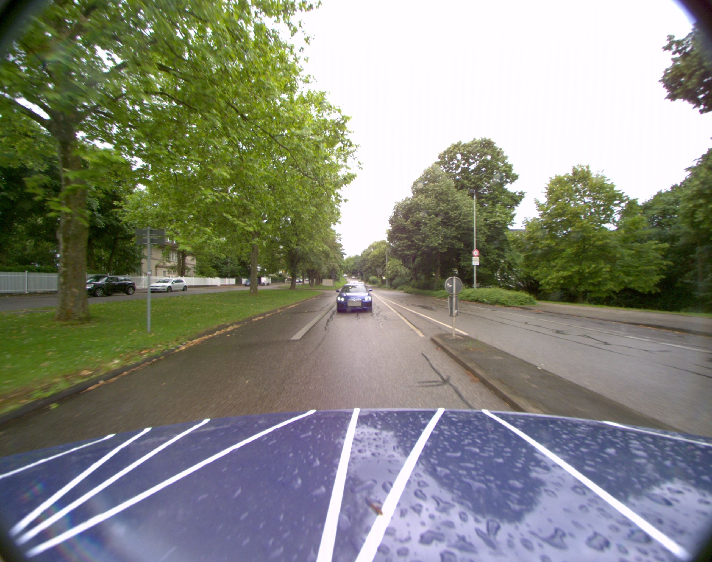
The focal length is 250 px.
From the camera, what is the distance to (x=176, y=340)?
6.79 m

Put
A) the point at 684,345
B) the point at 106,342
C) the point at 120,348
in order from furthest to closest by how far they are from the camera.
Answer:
the point at 684,345
the point at 106,342
the point at 120,348

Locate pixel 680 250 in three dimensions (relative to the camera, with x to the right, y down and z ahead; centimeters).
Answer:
(2514, -261, 1943)

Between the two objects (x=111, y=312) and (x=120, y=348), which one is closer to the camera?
(x=120, y=348)

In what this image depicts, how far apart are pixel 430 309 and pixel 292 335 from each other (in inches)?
363

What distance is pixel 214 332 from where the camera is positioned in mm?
8276

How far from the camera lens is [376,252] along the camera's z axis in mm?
58781

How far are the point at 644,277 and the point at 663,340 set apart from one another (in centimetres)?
1454

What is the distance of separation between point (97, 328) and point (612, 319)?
1933 centimetres

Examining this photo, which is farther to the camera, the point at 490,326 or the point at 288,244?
the point at 288,244

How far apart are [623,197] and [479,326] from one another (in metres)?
18.3

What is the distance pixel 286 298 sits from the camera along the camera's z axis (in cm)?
2088

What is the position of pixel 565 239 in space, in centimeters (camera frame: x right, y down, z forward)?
(1651, -348, 1985)

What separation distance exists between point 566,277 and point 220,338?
71.3 ft

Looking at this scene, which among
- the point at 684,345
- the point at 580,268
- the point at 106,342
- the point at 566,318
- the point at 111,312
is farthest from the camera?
the point at 580,268

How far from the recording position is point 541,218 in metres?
22.0

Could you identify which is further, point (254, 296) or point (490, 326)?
point (254, 296)

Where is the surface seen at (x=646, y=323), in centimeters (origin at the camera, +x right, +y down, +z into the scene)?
(1155, 157, 997)

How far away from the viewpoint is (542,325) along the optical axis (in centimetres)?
972

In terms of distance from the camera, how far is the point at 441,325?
30.7 feet

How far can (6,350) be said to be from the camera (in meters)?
5.16

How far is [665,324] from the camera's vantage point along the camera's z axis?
384 inches

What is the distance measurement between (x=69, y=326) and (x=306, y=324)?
22.0 ft
